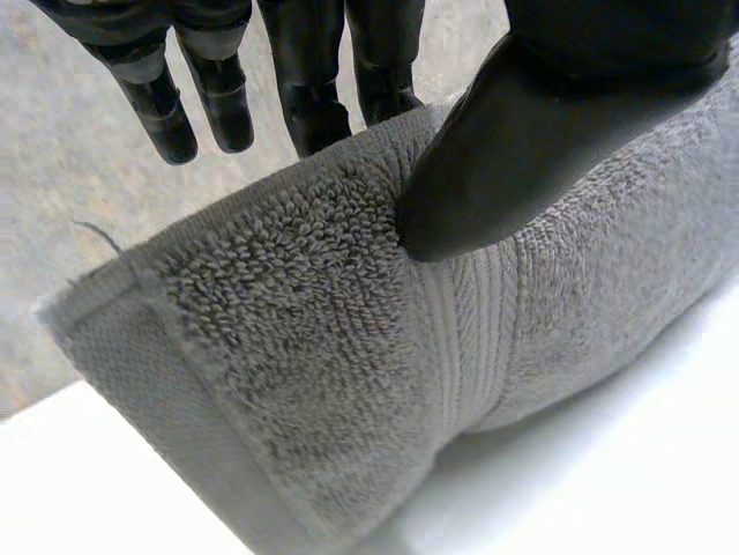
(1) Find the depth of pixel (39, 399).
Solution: The camera sees pixel (39, 399) at a depth of 0.603 m.
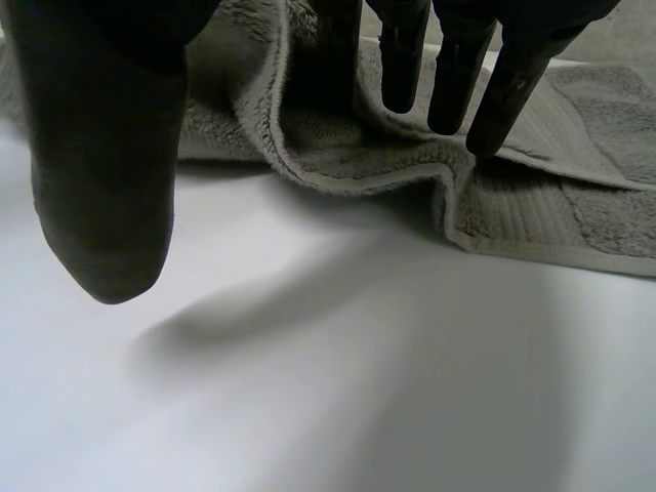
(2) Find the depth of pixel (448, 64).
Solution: The camera sees pixel (448, 64) at a depth of 0.136 m.
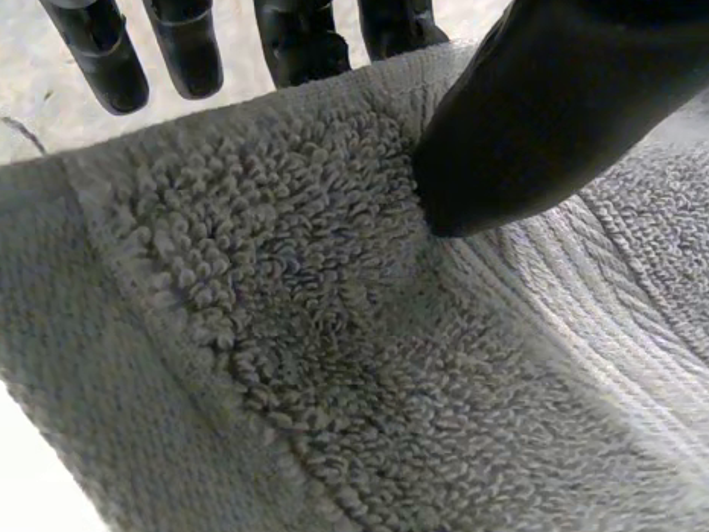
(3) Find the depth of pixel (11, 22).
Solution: The camera sees pixel (11, 22) at a depth of 0.526 m.
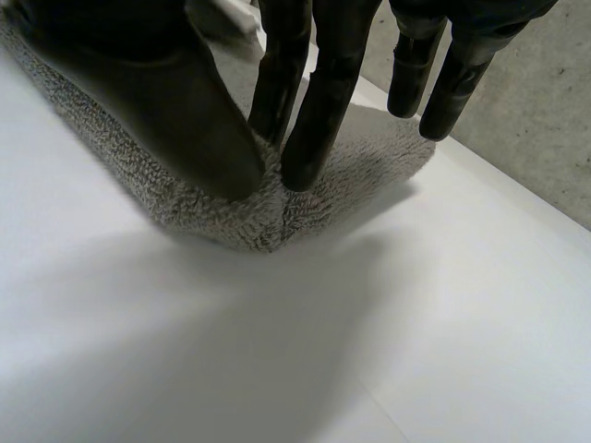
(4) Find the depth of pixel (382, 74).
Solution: The camera sees pixel (382, 74) at a depth of 0.686 m.
